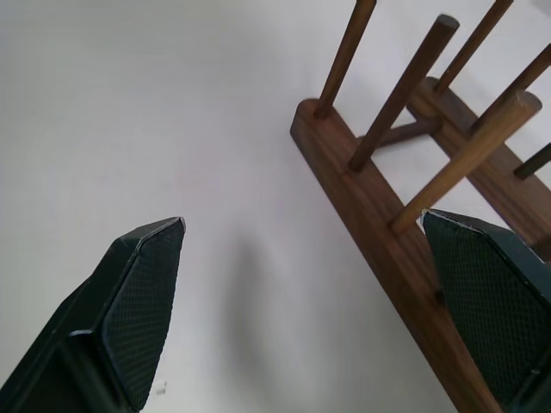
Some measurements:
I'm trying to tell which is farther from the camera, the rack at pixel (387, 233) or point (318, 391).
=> The rack at pixel (387, 233) sits farther back.
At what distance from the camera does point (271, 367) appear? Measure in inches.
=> Roughly 5.3 in from the viewpoint.
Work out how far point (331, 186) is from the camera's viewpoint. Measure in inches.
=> 7.3 in, roughly.
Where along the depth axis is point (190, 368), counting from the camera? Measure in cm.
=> I'd say 12.9 cm.
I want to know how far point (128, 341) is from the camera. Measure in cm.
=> Its depth is about 6.5 cm.
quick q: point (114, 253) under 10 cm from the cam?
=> yes
